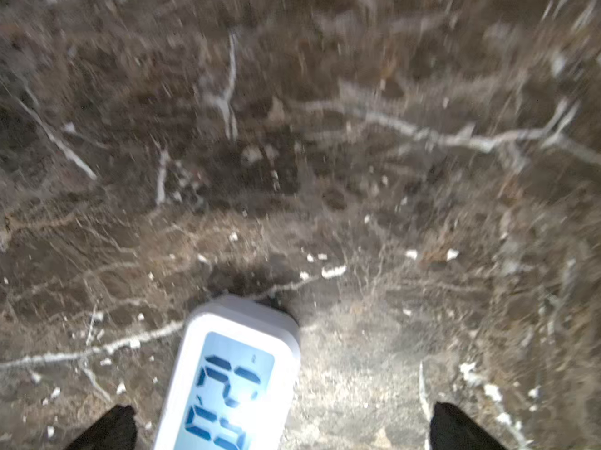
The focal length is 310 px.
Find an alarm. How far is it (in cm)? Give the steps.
Position in the image: (238, 360)
Edge pixels: (166, 399), (282, 431)
Apparent size = sqrt((282 - 166)**2 + (431 - 399)**2) = 120 px
Real size ~ 7.5 cm
Distance from the camera = focal length * real size / apparent size = 310 * 7.5 / 120 = 19.4 cm
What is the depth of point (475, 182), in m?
0.22
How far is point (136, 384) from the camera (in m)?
0.24
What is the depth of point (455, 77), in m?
0.22
